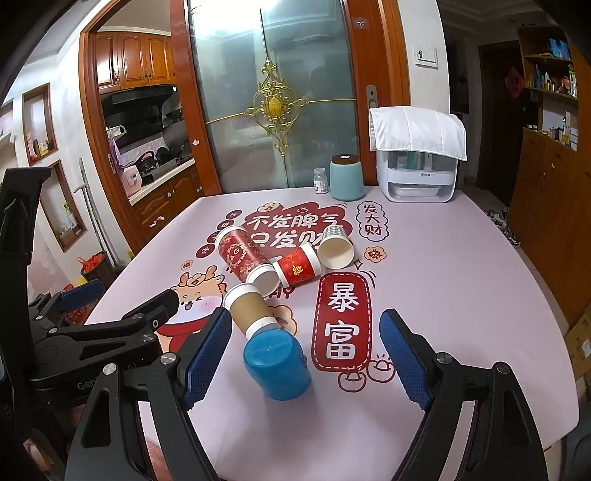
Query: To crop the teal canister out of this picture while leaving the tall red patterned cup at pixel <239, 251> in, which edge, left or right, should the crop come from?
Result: Right
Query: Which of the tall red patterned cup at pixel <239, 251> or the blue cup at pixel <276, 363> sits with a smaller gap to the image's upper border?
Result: The tall red patterned cup
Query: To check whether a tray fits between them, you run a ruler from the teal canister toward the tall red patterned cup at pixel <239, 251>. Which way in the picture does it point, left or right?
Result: Left
